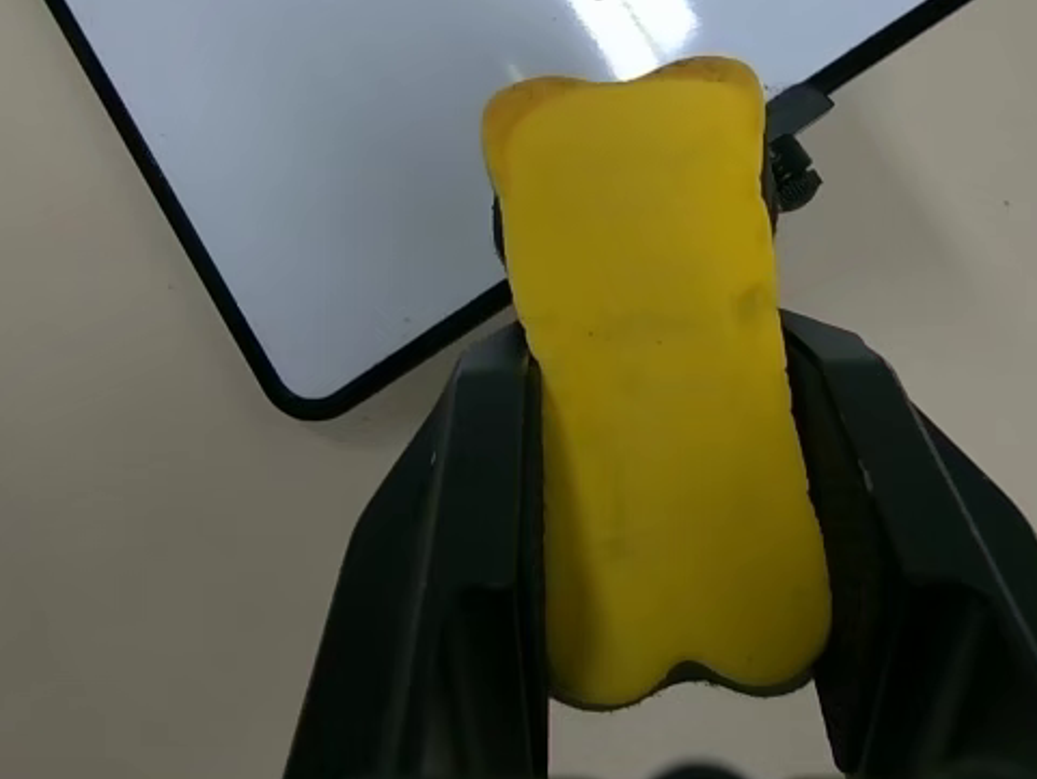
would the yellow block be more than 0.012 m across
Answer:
Yes.
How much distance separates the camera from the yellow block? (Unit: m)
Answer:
Roughly 0.074 m.
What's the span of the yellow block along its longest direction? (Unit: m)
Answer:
Roughly 0.058 m.
